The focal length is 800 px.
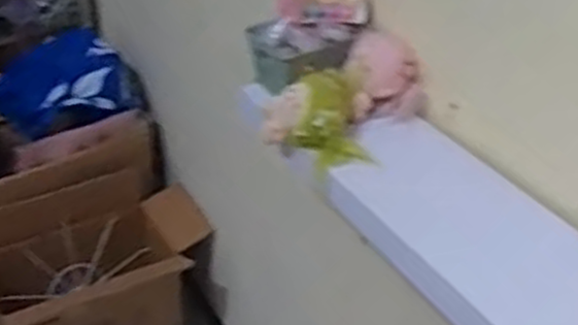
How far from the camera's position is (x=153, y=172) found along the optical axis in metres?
1.82

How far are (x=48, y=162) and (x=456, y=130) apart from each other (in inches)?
40.60

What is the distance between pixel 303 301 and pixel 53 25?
0.90 m

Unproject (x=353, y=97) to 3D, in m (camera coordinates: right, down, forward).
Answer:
(0.076, -0.076, 0.931)

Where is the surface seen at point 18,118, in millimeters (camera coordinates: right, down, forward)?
(-552, -90, 1650)

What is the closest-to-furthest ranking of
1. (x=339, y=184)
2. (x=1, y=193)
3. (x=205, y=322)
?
(x=339, y=184), (x=1, y=193), (x=205, y=322)

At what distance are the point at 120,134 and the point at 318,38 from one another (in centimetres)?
88.4

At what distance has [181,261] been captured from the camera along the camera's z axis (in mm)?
1657

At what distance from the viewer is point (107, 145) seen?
1.73 m

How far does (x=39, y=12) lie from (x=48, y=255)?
1.903 feet

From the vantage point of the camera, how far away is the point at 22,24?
1907 millimetres

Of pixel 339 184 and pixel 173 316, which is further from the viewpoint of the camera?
pixel 173 316

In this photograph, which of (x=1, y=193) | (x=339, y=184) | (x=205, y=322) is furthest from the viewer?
(x=205, y=322)

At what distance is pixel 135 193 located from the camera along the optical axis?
6.009 feet

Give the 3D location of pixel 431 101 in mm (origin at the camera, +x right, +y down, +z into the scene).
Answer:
(169, -72, 948)

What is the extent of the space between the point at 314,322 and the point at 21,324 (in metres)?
0.67

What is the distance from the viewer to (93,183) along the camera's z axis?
5.736 feet

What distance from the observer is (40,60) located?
1685 mm

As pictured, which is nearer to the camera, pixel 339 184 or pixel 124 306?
pixel 339 184

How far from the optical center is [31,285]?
1754 millimetres

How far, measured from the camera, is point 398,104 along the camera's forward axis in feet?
3.12

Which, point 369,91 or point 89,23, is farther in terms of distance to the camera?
point 89,23

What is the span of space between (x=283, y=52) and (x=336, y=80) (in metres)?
0.09
